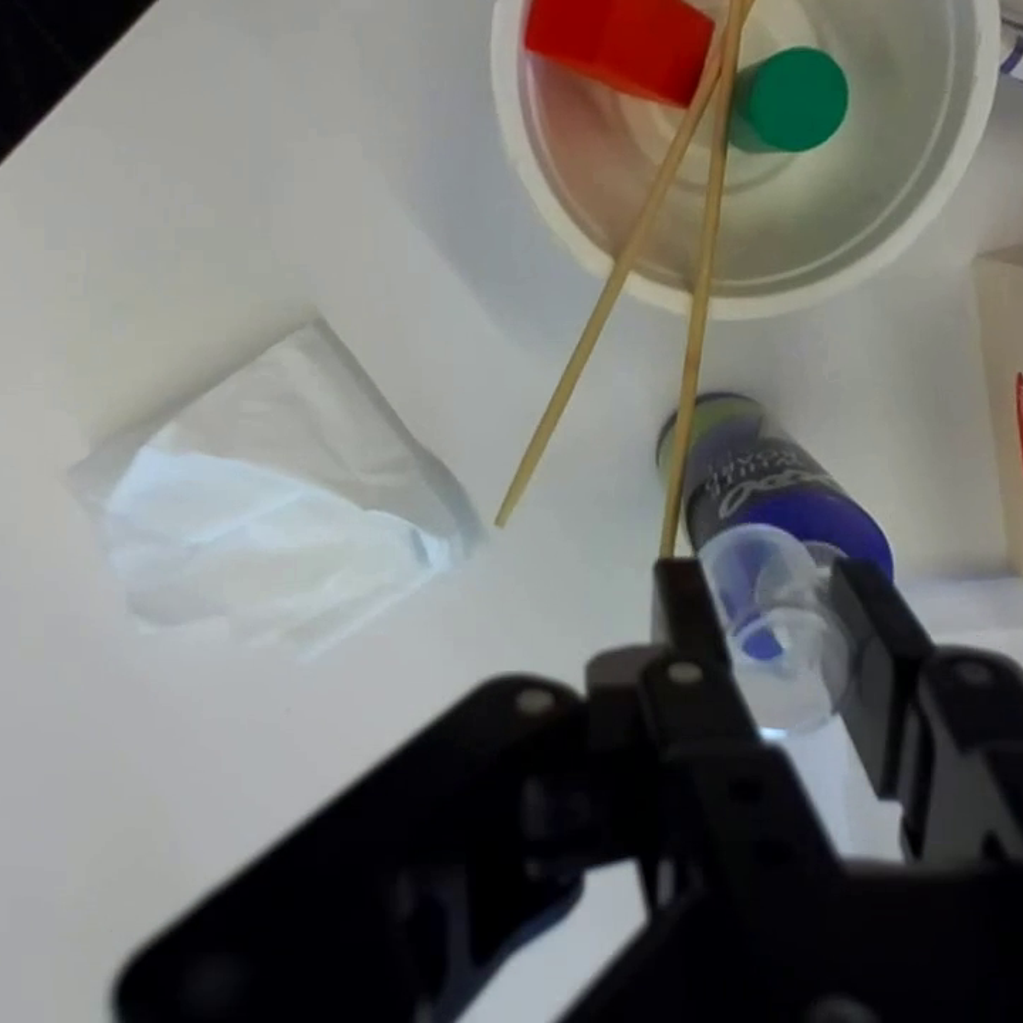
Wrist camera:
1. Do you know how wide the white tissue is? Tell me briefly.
13.1 cm
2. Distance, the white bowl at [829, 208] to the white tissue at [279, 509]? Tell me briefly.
23.0 cm
